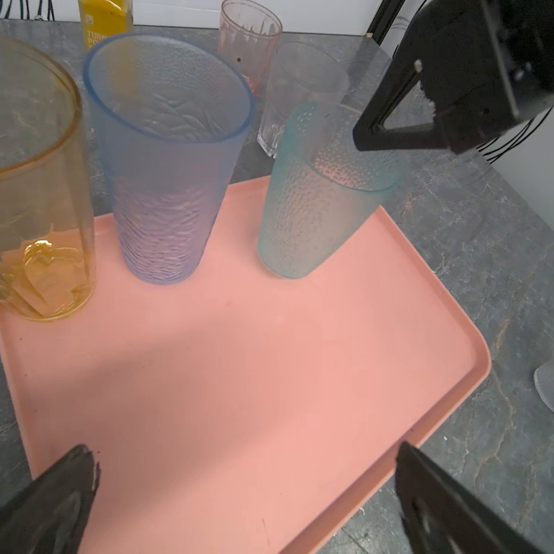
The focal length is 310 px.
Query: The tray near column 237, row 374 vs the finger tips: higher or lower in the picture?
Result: Higher
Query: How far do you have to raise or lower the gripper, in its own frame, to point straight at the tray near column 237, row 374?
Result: Down by 80 mm
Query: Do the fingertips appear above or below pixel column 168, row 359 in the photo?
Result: Below
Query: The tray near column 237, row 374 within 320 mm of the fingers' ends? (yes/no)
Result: Yes
